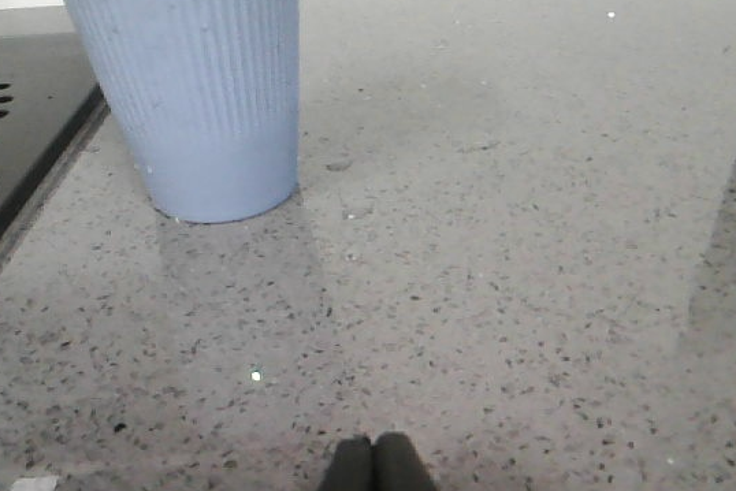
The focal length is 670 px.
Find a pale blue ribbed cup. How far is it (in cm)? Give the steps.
Pixel: (197, 66)
Opposite edges: (110, 106), (297, 106)
Apparent size = 297 - 110 = 187 px
Physical size: about 6.1 cm
Depth = focal length * physical size / apparent size = 670 * 6.1 / 187 = 21.9 cm
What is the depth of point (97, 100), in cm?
33.8
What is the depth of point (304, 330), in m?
0.193
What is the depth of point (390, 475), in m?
0.097
